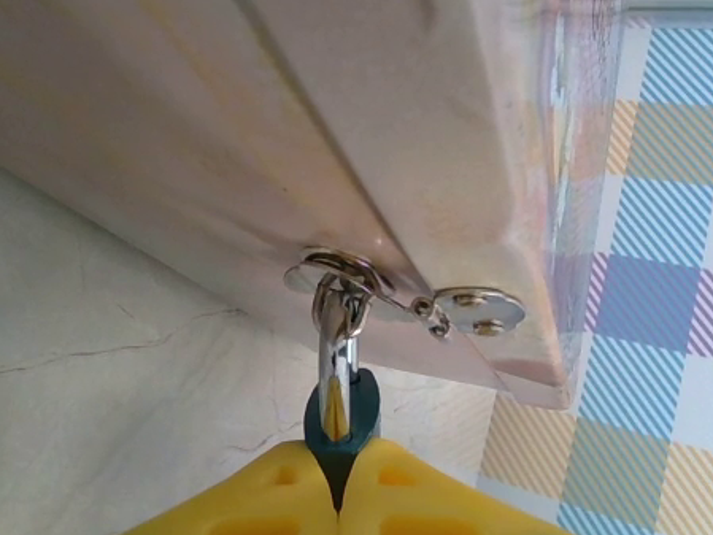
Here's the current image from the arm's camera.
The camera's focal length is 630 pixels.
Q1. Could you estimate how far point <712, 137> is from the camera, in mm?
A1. 664 millimetres.

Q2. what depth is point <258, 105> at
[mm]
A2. 66 millimetres.

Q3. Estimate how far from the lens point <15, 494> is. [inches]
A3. 5.1 inches.

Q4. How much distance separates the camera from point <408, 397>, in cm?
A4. 36.6 centimetres.

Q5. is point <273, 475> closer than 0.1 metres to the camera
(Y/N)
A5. Y.

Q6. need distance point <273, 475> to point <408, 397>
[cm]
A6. 29.2 centimetres.

